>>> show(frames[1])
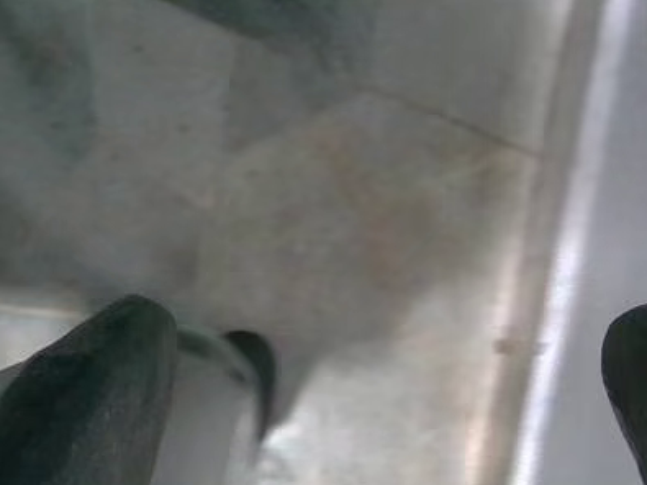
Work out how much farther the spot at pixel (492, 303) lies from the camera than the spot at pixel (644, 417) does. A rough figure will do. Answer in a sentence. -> Relative to the spot at pixel (644, 417), the spot at pixel (492, 303) is further back by 53 centimeters.
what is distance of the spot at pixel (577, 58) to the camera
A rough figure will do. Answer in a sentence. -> The depth of the spot at pixel (577, 58) is 59 centimeters.
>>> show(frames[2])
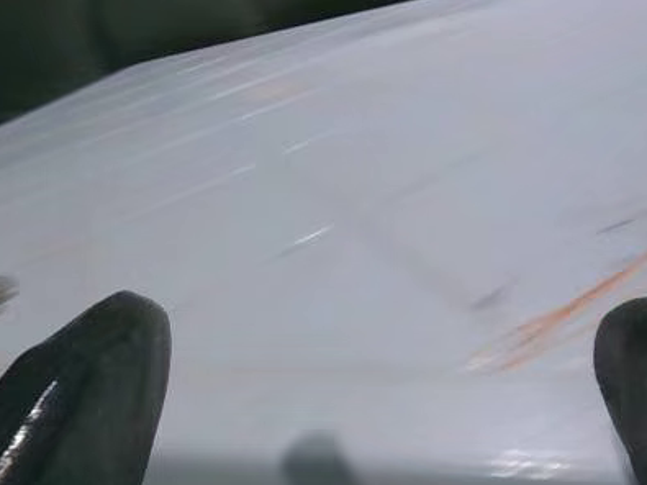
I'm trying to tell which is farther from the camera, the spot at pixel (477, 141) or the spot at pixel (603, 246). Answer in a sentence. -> Between the spot at pixel (477, 141) and the spot at pixel (603, 246), the object deeper in the scene is the spot at pixel (477, 141).
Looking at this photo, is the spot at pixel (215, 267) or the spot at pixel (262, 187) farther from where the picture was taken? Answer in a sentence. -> Ranking the spot at pixel (215, 267) and the spot at pixel (262, 187) by depth, the farther comes out as the spot at pixel (262, 187).
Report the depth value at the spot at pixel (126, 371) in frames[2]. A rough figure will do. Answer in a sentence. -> Relative to the camera, the spot at pixel (126, 371) in frames[2] sits at a depth of 8 centimeters.
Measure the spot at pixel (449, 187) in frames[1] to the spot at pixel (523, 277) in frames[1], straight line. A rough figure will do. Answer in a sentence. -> The segment joining the spot at pixel (449, 187) in frames[1] and the spot at pixel (523, 277) in frames[1] has a length of 11 centimeters.
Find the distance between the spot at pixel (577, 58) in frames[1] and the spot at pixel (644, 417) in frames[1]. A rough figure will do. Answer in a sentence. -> A straight line from the spot at pixel (577, 58) in frames[1] to the spot at pixel (644, 417) in frames[1] would be 56 centimeters long.
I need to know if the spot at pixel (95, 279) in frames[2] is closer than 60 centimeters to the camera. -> yep
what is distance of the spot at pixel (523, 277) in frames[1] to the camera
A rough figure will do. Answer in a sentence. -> The photo places the spot at pixel (523, 277) in frames[1] at a depth of 60 centimeters.
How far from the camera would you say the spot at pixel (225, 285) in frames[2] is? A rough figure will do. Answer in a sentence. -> Along the camera's viewing axis, the spot at pixel (225, 285) in frames[2] is 24 centimeters out.
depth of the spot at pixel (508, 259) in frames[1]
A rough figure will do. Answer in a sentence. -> The spot at pixel (508, 259) in frames[1] lies at roughly 62 centimeters from the camera.
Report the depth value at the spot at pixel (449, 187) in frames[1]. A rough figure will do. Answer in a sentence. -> Looking through the camera, the spot at pixel (449, 187) in frames[1] is about 62 centimeters away.
